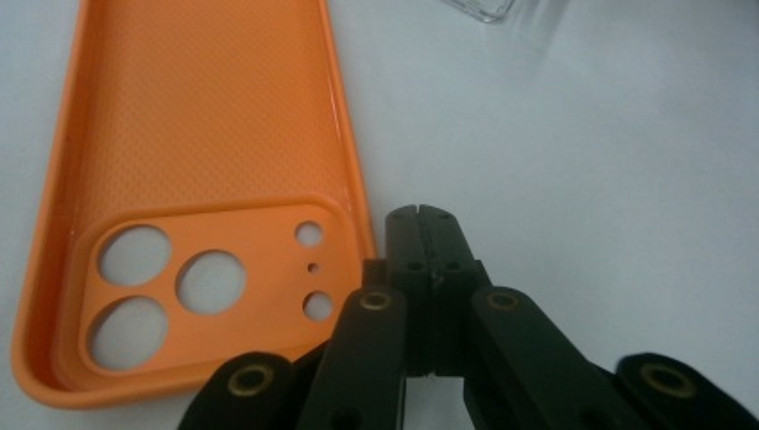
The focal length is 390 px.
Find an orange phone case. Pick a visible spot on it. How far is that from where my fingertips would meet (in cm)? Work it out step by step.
Where the fingertips would meet: pixel (413, 241), depth ≈ 11.4 cm
Orange phone case: pixel (204, 149), depth ≈ 11.1 cm
Ahead = object depth - fingertip depth = 11.1 - 11.4 = -0.3 cm
Right of the fingertips ≈ -6.0 cm
Down from the fingertips ≈ -2.6 cm
Total distance = √(ahead² + right² + down²) = √((-0.3)² + (-6.0)² + (-2.6)²) = 6.5 cm
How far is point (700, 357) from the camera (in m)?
0.12
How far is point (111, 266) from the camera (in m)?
0.10
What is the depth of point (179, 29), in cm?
13.2
